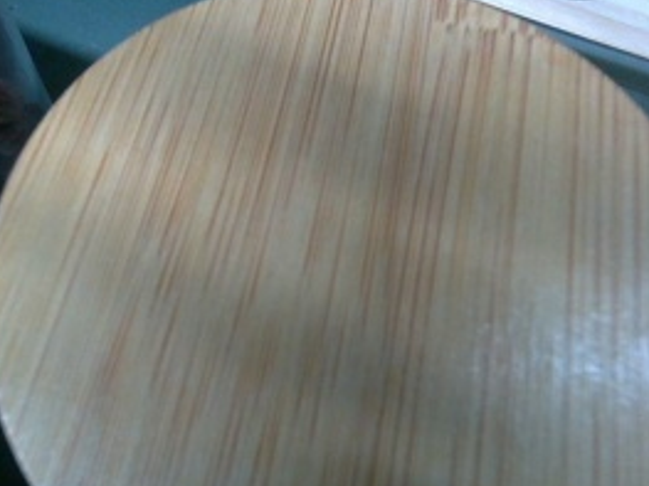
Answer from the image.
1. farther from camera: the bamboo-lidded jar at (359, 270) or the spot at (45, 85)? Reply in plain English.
The spot at (45, 85) is further away.
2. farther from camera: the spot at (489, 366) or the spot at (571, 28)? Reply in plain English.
The spot at (571, 28) is further away.
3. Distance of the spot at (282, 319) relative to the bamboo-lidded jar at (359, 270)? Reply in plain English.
Around 0.8 cm.
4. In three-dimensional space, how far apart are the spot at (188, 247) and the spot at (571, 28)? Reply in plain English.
My estimate is 22.1 cm.
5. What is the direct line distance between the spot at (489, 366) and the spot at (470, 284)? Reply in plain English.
Around 0.7 cm.
